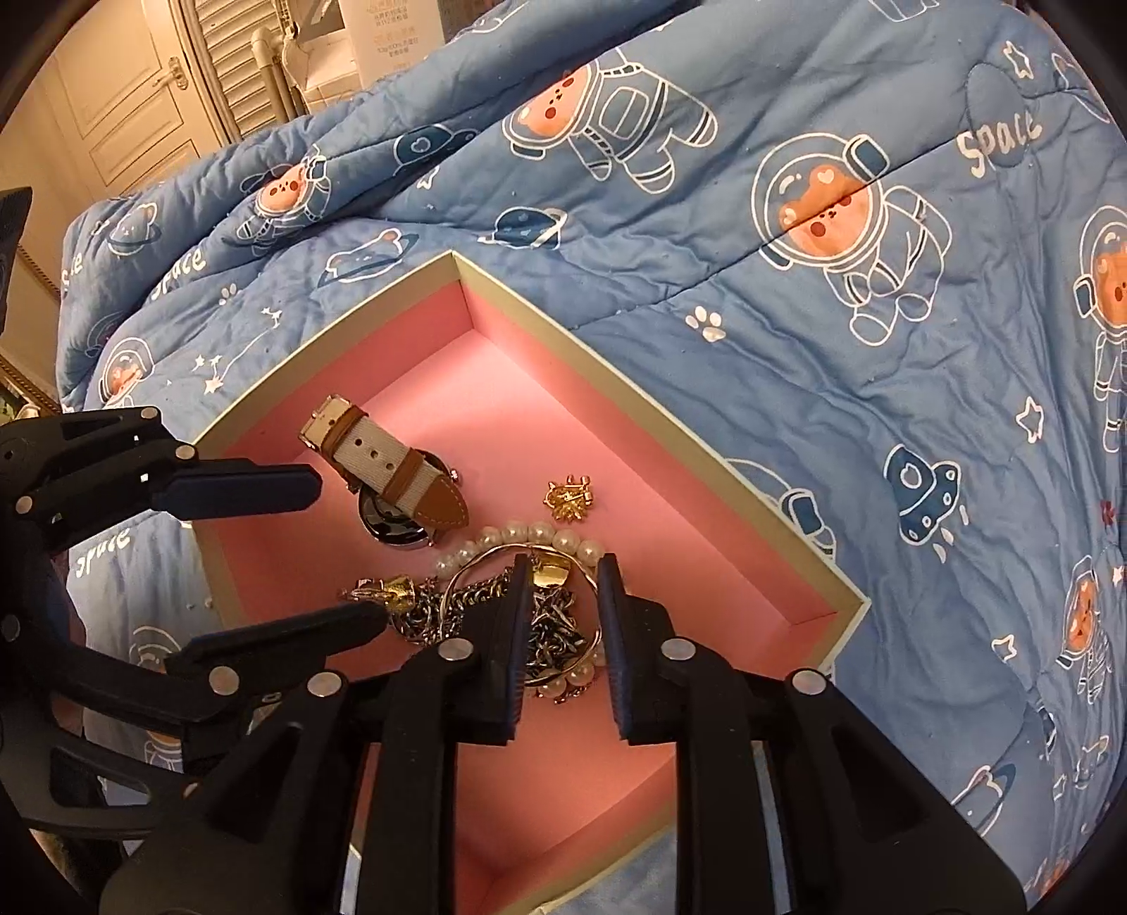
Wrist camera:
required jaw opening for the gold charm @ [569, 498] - 1.8 centimetres
